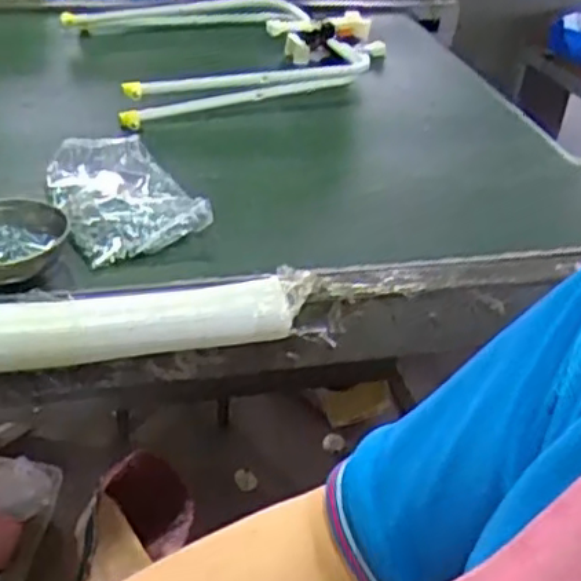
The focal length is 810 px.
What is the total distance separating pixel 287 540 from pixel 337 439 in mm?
1625

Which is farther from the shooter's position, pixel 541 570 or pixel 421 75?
pixel 421 75

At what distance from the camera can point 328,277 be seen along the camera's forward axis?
987 mm

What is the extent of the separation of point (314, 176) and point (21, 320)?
0.55 metres

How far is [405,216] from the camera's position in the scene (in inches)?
47.56

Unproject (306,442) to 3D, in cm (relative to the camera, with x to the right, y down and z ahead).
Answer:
(3.9, 37.5, 198.9)

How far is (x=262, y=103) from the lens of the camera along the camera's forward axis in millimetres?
1470

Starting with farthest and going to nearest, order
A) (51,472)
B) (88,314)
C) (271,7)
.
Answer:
(271,7) > (51,472) > (88,314)

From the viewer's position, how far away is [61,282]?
93.1 cm

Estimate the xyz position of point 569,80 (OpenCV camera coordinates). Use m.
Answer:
(0.869, -0.654, 2.579)

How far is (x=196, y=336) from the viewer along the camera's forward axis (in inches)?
35.95

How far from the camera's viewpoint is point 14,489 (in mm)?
1626

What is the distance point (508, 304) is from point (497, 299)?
18 millimetres

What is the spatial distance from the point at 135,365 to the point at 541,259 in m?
0.54

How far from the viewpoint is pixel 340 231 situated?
1.16 m

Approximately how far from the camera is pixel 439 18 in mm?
2134

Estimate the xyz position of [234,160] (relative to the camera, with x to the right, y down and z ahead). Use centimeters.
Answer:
(-8.9, -20.7, 130.1)

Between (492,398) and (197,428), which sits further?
(197,428)

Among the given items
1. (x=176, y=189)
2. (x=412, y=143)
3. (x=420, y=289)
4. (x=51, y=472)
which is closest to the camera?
(x=420, y=289)

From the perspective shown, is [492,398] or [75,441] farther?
[75,441]

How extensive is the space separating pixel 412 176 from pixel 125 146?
448 mm

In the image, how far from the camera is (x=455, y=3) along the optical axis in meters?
2.15

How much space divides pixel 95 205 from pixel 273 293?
0.28 meters
